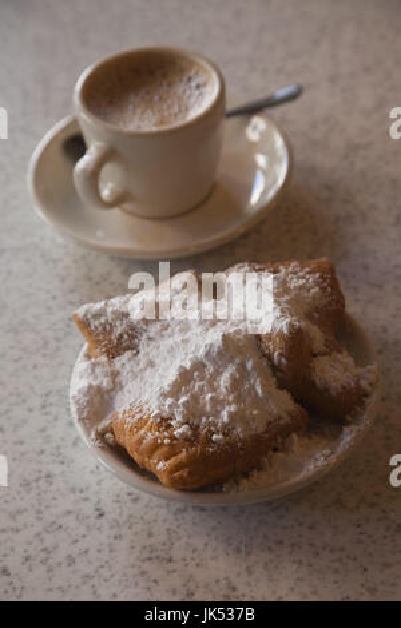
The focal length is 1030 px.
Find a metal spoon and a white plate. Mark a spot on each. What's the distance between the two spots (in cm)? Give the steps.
Metal spoon: pixel (250, 107), depth ~ 65.4 cm
White plate: pixel (253, 495), depth ~ 43.9 cm
Offset in the image plane ~ 20.9 cm
Depth offset = 65.4 - 43.9 = 21.5 cm
Distance = sqrt(offset in the image plane**2 + depth offset**2) = sqrt(20.9**2 + 21.5**2) = 30.0 cm
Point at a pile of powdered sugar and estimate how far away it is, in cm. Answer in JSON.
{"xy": [210, 377], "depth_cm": 45.3}
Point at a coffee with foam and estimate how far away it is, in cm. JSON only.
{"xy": [151, 91], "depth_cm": 60.9}
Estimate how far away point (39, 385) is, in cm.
53.3
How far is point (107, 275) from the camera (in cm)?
58.6
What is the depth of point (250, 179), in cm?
62.4
